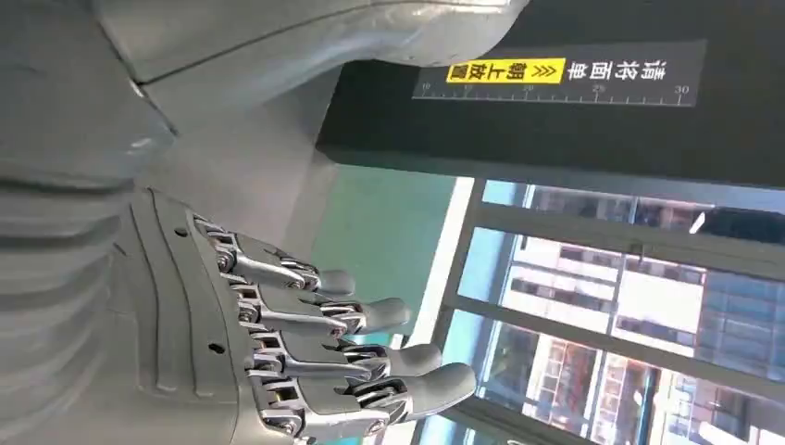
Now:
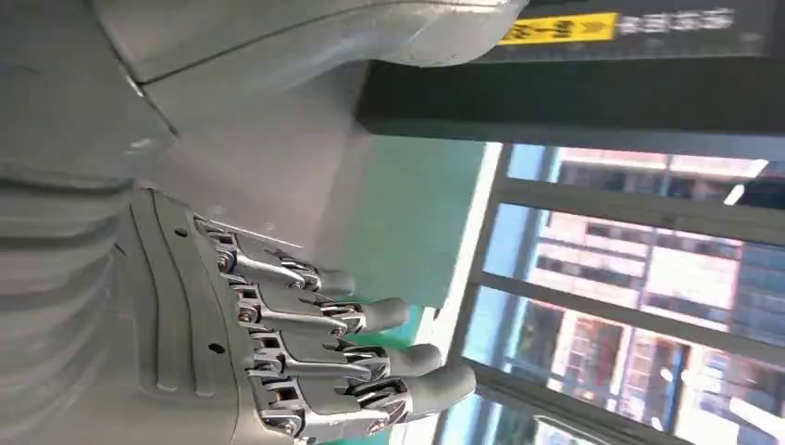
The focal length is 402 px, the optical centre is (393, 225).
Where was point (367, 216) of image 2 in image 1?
[330, 244]
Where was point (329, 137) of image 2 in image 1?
[290, 166]
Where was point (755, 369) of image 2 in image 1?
[721, 392]
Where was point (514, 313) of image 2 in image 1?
[488, 336]
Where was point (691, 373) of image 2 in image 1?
[661, 396]
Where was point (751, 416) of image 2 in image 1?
[717, 439]
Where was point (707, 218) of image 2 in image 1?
[672, 245]
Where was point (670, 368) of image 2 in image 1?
[641, 391]
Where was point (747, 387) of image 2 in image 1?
[714, 410]
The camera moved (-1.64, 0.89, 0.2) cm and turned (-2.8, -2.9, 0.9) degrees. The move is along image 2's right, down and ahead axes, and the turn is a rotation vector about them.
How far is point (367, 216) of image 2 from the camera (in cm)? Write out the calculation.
Same point in image 1: (330, 244)
Lens distortion: small
Without the rotation = (330, 244) rotated by (2.8, 2.9, -0.9) degrees = (351, 225)
Shift in x = 351 - 367 = -16 px
Pixels from centre = 351 - 393 = -42 px
Depth = (focal length * move right - pixels from centre * move ahead) / shift = (402 * (-1.64) - (-42) * 0.2) / (-16) = (-659.28 - (-8.4)) / (-16) = -650.88 / (-16) = 40.7 cm
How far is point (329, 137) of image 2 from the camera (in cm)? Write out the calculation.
Same point in image 1: (290, 166)
Lens distortion: small
Without the rotation = (290, 166) rotated by (2.8, 2.9, -0.9) degrees = (310, 148)
Shift in x = 310 - 329 = -19 px
Pixels from centre = 310 - 393 = -83 px
Depth = (focal length * move right - pixels from centre * move ahead) / shift = (402 * (-1.64) - (-83) * 0.2) / (-19) = (-659.28 - (-16.6)) / (-19) = -642.68 / (-19) = 33.8 cm
